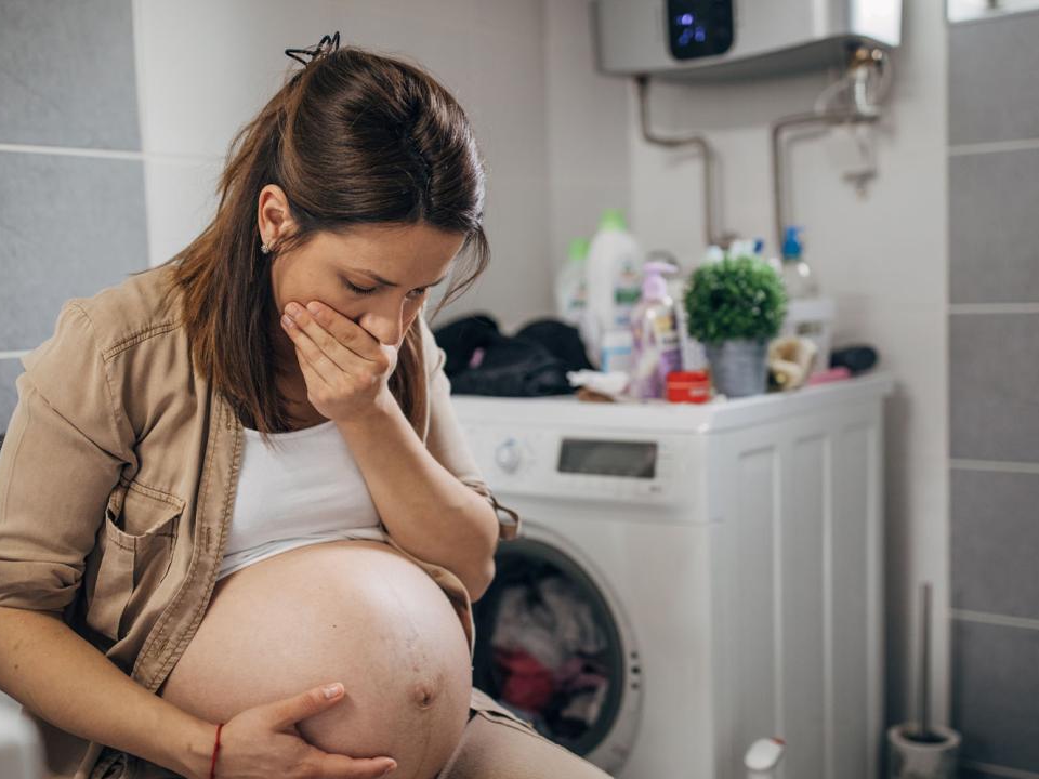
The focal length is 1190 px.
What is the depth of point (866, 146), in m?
2.33
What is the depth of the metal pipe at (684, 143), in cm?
248.0
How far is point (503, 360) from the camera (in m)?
2.04
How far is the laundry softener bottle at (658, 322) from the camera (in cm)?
190.4
